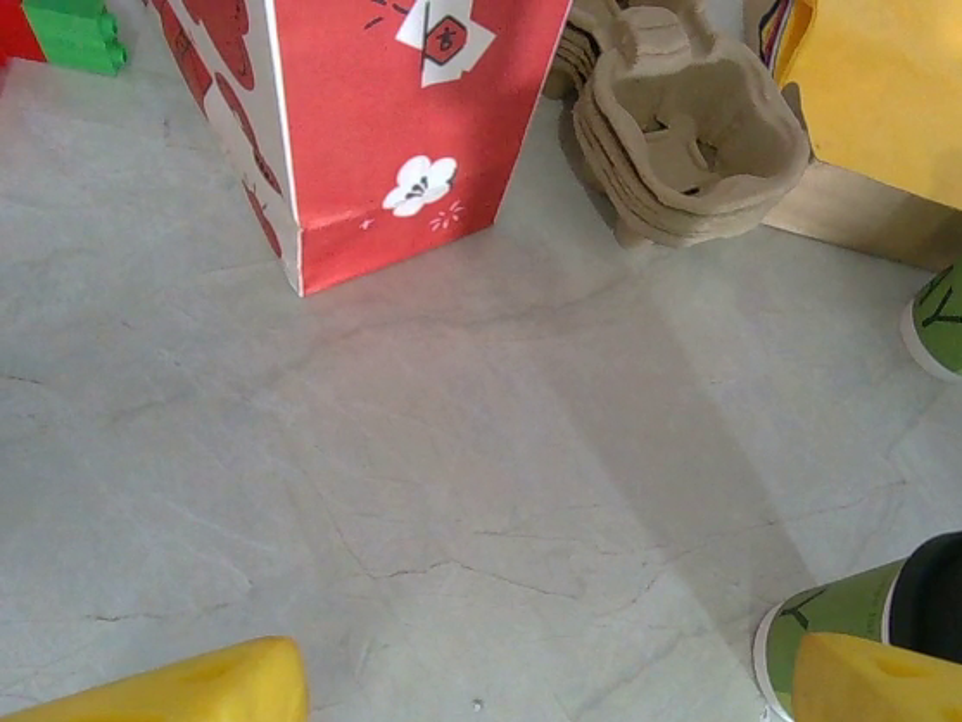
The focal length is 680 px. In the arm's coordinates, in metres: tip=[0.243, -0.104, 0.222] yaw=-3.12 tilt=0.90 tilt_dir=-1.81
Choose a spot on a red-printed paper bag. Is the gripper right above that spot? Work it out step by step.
Red-printed paper bag: pixel (370, 120)
Where the gripper would land: (389, 697)
Offset right in the picture ≈ -0.034 m
Offset up in the picture ≈ 0.189 m
Picture right, in the arm's axes = (cos(yaw), sin(yaw)) = (cos(-3.12), sin(-3.12)) = (-1.000, -0.022)
Picture up, in the arm's axes = (-sin(yaw), cos(yaw)) = (0.022, -1.000)
Move = offset right × picture right + offset up × picture up = -0.034 × (-1.000, -0.022) + 0.189 × (0.022, -1.000) = (0.038, -0.188) m
New position = tip + move = (0.243, -0.104) + (0.038, -0.188) = (0.281, -0.292) m
Length of the move = √(0.038² + (-0.188)²) = 0.192 m
Lined up (within 0.02 m)? 0.192 ≥ 0.02, so no
